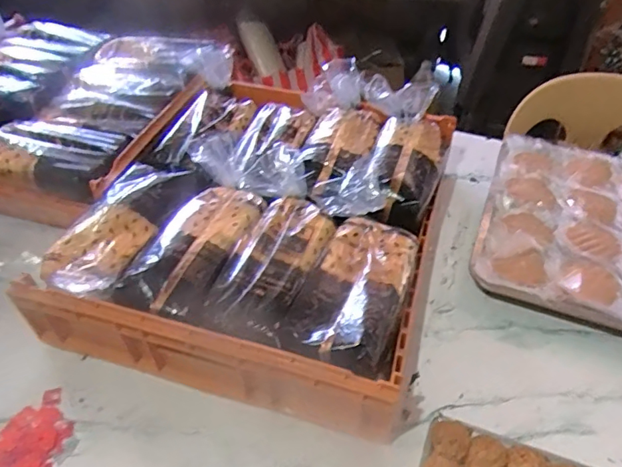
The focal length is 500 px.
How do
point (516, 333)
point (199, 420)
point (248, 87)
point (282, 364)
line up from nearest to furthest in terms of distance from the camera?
point (282, 364), point (199, 420), point (516, 333), point (248, 87)

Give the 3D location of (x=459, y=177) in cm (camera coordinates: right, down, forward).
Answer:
(29.0, -11.0, 95.9)

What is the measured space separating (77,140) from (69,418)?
454 mm

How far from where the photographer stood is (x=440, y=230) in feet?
2.786

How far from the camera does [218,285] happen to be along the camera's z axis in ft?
2.049

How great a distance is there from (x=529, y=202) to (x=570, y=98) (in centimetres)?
37.3

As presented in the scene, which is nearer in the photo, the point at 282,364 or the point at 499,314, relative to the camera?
the point at 282,364

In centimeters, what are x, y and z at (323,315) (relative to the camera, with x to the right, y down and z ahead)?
(1.5, 9.4, 57.2)

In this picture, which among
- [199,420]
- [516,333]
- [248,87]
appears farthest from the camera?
[248,87]

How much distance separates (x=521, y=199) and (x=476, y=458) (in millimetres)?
448

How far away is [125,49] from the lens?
45.38 inches

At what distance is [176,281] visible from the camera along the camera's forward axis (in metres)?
0.618

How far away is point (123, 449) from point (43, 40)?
955 millimetres

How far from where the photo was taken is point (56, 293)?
0.609 meters

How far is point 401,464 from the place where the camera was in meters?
0.574

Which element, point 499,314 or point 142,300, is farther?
point 499,314

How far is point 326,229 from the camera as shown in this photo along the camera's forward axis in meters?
0.693

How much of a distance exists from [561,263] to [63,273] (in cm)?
68.4

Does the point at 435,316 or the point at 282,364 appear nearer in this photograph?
the point at 282,364

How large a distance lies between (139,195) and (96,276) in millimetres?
153

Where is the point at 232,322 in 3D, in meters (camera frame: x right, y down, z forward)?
(-0.091, 0.104, 0.591)

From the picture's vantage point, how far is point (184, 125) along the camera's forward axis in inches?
34.27

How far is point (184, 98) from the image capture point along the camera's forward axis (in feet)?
2.941
